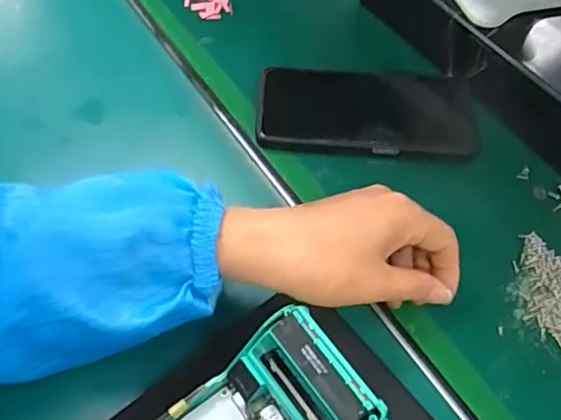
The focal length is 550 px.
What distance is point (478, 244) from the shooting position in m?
0.38

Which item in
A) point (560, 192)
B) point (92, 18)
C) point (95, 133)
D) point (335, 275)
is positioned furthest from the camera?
point (92, 18)

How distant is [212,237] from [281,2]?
309mm

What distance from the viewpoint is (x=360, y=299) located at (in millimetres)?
299

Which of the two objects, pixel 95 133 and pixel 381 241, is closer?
pixel 381 241

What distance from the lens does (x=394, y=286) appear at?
30.6 centimetres

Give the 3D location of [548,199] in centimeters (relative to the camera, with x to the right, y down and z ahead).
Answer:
(19.2, -0.7, 39.5)

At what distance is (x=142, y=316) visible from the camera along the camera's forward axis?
27.8cm

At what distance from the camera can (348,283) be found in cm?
28.7

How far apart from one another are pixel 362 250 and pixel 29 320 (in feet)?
0.56

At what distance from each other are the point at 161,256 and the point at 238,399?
10.1 cm

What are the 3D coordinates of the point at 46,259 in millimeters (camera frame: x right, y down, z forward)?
(-112, 24, 265)

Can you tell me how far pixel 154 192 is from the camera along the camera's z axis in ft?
0.96

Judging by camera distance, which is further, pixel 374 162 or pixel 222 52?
pixel 222 52

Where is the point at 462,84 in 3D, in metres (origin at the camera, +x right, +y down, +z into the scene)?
(0.146, -0.100, 0.442)

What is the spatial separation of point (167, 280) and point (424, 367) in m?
0.17

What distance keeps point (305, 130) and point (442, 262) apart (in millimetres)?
148

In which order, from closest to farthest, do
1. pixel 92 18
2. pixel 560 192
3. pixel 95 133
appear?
pixel 560 192, pixel 95 133, pixel 92 18

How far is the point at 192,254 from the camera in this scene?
278 millimetres

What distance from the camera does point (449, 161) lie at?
40.6 cm

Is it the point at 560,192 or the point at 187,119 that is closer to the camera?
the point at 560,192

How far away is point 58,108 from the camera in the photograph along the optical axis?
1.573 feet

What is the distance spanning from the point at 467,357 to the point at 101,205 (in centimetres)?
23.3
